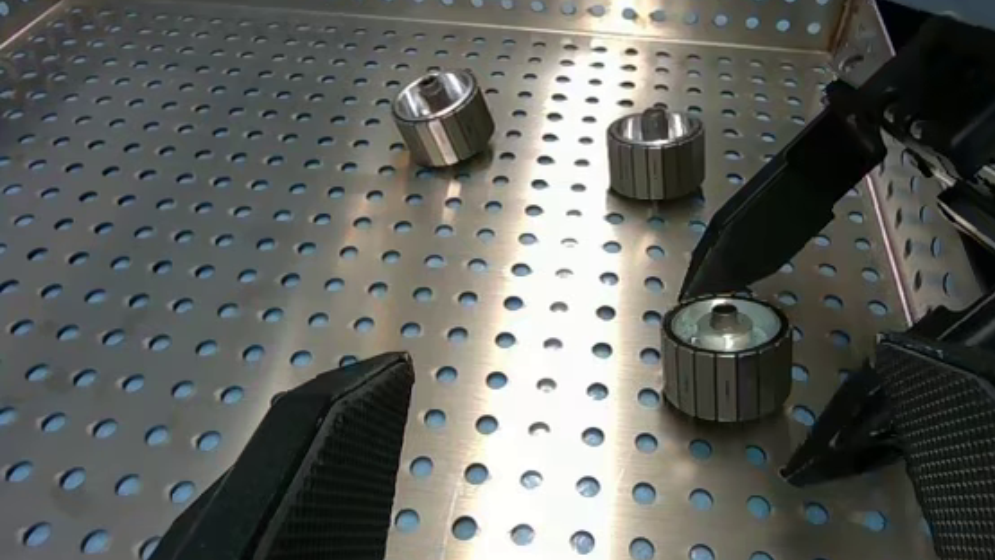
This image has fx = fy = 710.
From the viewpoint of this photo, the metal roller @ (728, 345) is 19.8 cm away.
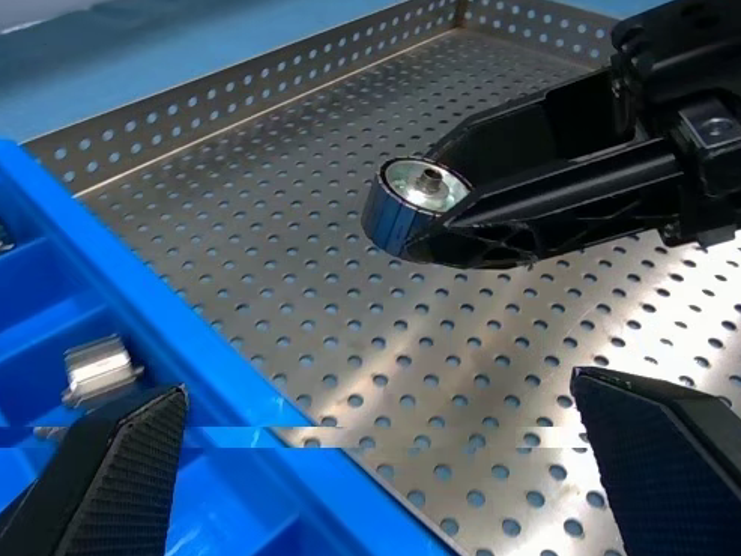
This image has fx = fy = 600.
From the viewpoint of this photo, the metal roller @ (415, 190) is 17.6 cm away.
